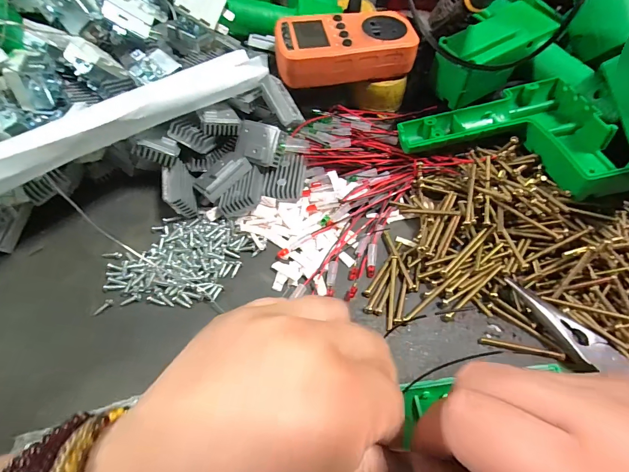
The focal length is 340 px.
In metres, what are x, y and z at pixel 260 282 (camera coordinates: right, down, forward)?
(-0.041, 0.035, 0.258)

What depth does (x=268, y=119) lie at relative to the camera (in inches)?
13.10

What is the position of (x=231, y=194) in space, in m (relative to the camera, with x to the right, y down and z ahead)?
(-0.068, -0.034, 0.280)

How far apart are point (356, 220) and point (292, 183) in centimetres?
6.2

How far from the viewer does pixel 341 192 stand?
0.29 m

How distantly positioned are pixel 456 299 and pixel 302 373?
0.582 feet

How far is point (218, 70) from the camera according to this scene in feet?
0.92

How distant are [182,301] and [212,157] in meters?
0.13

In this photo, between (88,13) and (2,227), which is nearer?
(2,227)

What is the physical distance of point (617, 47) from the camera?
0.29m

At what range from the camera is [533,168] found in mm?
276

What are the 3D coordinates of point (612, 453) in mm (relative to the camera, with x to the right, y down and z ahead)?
(82, 60, 93)

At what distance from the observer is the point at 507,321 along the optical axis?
24.4cm

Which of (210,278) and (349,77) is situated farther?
(349,77)

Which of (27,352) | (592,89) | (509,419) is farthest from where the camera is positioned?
(592,89)

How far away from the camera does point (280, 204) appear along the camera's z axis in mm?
286

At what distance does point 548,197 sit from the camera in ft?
0.82

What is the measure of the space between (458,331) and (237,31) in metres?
0.35

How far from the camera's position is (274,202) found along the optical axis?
0.28 m

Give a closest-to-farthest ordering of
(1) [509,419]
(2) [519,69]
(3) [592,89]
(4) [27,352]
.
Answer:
(1) [509,419] < (4) [27,352] < (3) [592,89] < (2) [519,69]

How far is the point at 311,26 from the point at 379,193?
170mm

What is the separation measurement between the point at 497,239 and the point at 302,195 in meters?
0.16

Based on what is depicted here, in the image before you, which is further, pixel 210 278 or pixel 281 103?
pixel 281 103
